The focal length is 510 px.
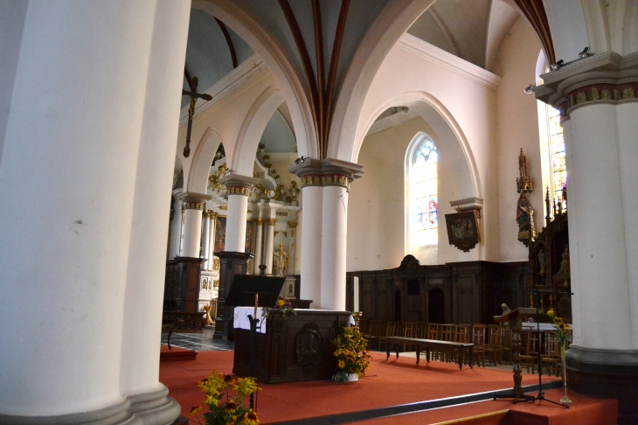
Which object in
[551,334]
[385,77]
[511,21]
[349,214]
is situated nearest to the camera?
[551,334]

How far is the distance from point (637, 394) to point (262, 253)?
15216 mm

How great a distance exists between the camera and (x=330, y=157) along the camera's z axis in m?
10.3

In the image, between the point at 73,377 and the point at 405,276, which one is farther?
the point at 405,276

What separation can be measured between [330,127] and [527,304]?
6649mm

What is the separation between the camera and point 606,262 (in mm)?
5805

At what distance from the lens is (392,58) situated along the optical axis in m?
12.1

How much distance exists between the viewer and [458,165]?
13898 millimetres

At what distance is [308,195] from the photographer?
10.4 meters

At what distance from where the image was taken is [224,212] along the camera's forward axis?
65.7 ft

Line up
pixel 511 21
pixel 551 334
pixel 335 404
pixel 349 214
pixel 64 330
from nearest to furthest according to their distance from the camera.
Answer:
pixel 64 330 → pixel 335 404 → pixel 551 334 → pixel 511 21 → pixel 349 214

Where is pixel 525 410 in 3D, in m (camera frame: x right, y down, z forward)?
(2.04, 1.95, 5.06)

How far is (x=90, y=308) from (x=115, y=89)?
1072 millimetres

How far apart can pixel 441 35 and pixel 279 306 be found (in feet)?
35.9

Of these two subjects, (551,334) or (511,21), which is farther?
(511,21)

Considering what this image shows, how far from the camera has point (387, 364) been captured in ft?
28.6

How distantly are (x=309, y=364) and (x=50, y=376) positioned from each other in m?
4.72

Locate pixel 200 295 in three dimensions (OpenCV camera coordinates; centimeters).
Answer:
(-416, 290, 1802)

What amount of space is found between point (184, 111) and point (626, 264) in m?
13.1

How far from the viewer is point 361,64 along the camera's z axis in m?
9.88

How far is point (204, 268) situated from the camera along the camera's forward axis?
18.5 m

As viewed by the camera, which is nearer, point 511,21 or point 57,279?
point 57,279

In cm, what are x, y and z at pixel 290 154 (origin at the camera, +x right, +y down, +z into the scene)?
(-113, -230, 2034)
